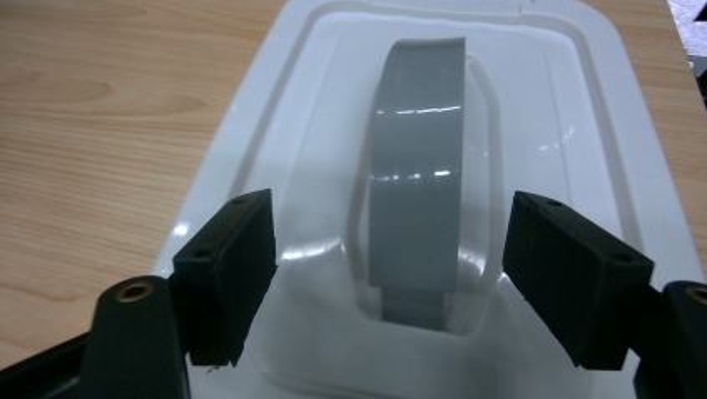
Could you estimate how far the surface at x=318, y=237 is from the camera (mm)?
133 mm

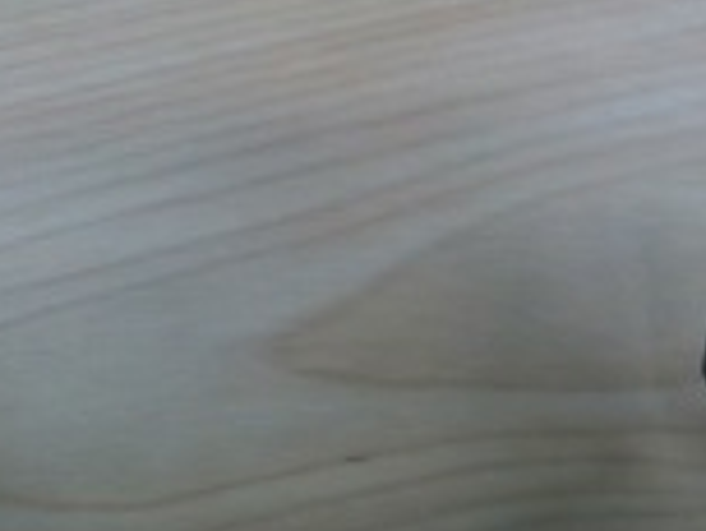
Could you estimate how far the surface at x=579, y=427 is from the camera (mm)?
116 mm

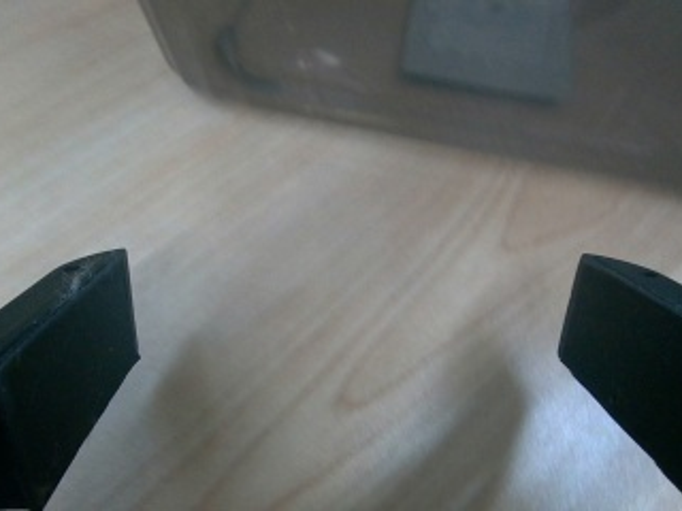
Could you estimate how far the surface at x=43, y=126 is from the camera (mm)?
131 mm

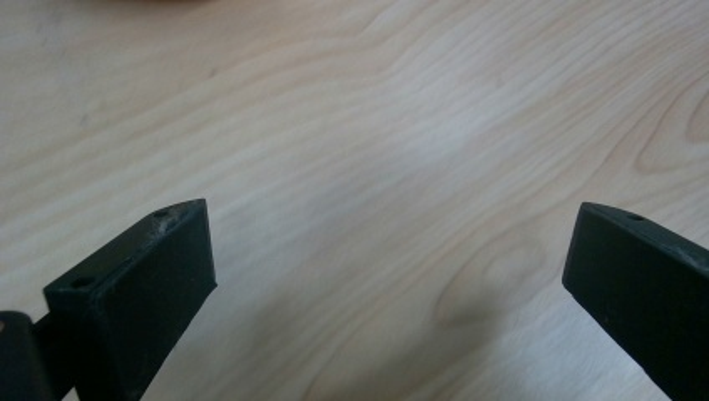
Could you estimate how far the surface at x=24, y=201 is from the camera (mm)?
133 mm

